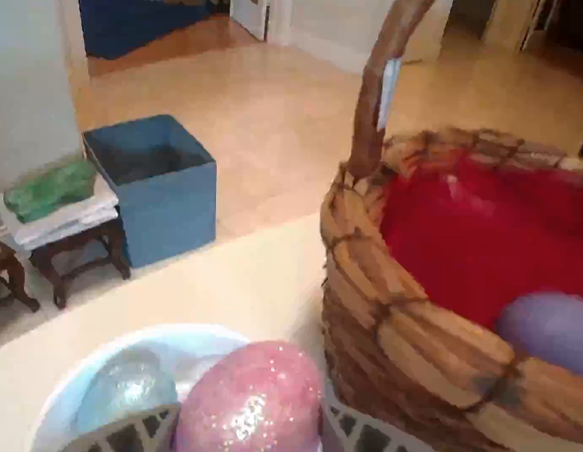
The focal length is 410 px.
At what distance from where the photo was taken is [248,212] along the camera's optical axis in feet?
5.432

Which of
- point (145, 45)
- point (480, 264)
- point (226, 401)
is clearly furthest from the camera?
point (145, 45)

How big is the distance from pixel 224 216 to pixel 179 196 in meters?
0.367

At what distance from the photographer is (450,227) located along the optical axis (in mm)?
253

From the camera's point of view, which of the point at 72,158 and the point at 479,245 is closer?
the point at 479,245

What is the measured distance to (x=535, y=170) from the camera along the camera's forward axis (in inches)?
10.61

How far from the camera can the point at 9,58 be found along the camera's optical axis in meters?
0.999

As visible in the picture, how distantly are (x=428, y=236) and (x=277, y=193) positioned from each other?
5.096 ft

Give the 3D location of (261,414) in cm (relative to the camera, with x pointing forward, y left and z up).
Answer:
(10.2, 0.7, -4.9)

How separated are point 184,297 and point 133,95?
2408mm

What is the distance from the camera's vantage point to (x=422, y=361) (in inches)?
5.43

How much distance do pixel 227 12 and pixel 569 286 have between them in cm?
438.4

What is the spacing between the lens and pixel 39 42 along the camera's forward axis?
1.040 meters

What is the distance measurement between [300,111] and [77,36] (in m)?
1.374

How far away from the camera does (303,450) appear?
107 millimetres

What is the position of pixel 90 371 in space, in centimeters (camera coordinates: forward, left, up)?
(18.1, 9.7, -6.9)

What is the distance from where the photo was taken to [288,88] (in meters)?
2.693

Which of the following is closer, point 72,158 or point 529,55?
point 72,158

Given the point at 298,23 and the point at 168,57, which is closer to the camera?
the point at 168,57

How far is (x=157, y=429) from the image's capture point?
0.097 metres

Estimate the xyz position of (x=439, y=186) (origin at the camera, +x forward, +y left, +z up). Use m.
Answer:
(0.262, -0.092, 0.025)

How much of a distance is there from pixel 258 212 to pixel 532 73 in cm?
356.2

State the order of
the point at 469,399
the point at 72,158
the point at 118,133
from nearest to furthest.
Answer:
the point at 469,399
the point at 72,158
the point at 118,133
